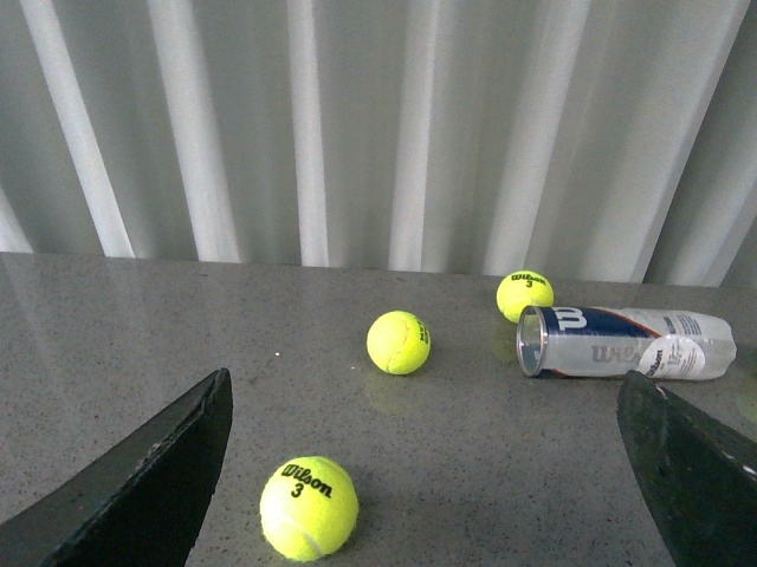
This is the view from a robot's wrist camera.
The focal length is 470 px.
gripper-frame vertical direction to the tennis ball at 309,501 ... Down.
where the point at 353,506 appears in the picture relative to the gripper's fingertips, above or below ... Below.
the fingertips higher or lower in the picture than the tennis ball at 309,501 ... Higher.
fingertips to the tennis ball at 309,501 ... 242 mm.
